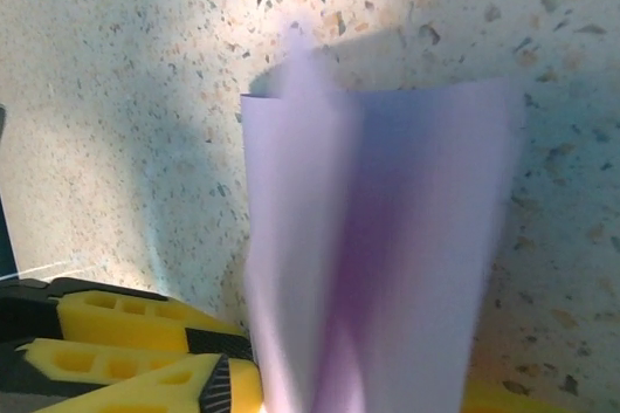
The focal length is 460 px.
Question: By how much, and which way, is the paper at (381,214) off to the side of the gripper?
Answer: right by 0.7 inches

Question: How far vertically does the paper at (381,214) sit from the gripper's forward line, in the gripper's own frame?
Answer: up by 1.2 inches

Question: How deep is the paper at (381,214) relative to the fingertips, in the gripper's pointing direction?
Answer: 0.6 inches

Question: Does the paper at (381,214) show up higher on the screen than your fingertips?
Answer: yes

